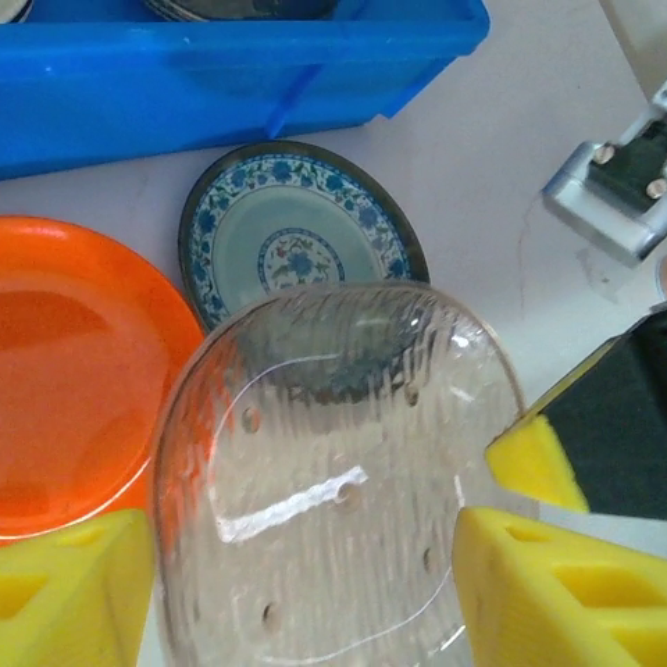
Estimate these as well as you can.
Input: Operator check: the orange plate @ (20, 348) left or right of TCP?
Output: left
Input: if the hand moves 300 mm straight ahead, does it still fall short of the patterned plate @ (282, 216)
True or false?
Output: false
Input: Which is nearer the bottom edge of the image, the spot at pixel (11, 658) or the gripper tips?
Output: the spot at pixel (11, 658)
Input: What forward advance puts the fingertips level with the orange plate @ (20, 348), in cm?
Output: 13.1 cm
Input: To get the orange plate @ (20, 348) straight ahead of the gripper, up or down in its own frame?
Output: down
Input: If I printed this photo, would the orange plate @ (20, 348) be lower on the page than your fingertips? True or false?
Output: false
